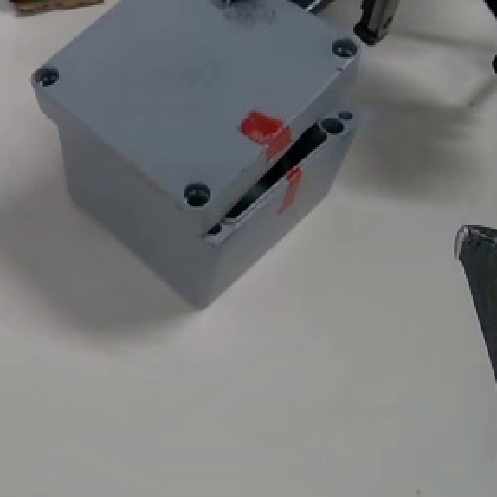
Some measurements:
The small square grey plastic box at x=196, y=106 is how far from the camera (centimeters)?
approx. 20.0 cm
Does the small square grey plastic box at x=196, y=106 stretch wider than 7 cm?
yep
